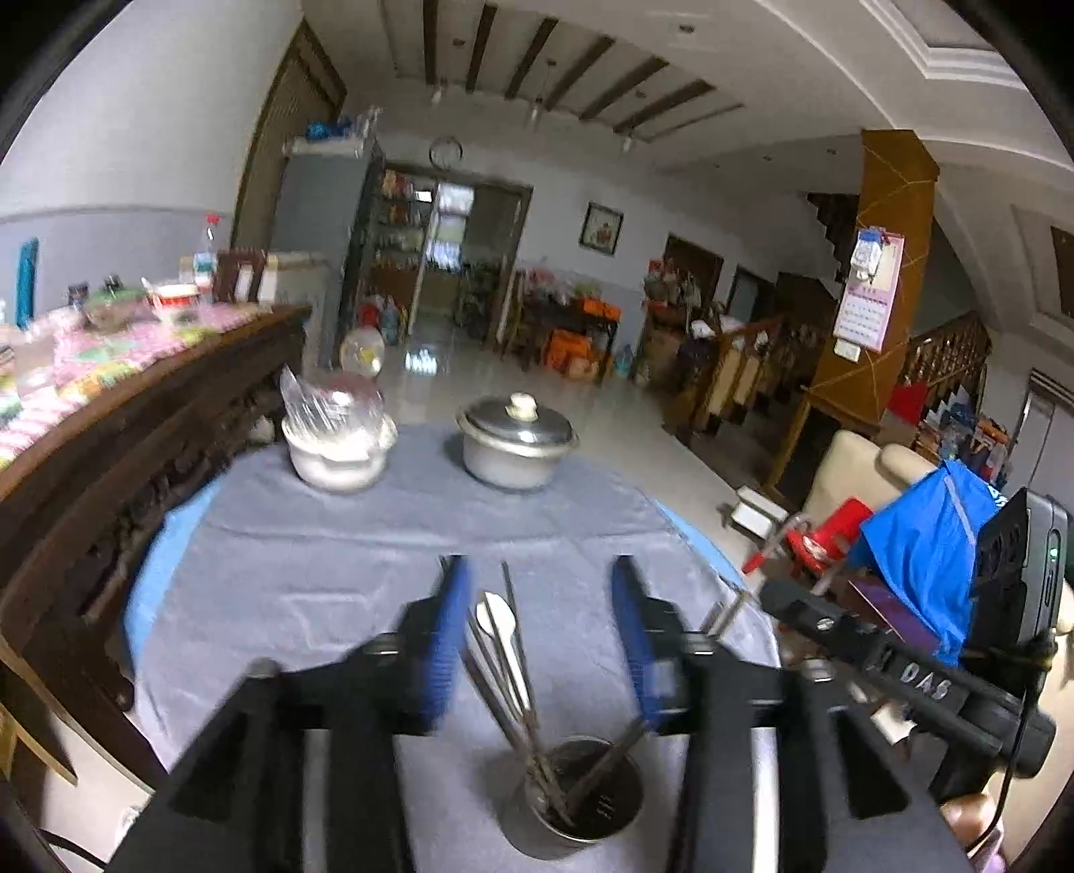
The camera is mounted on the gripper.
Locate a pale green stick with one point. pale green stick not found
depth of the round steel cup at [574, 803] about 220 mm
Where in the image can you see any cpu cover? not found
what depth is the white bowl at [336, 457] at about 532 mm
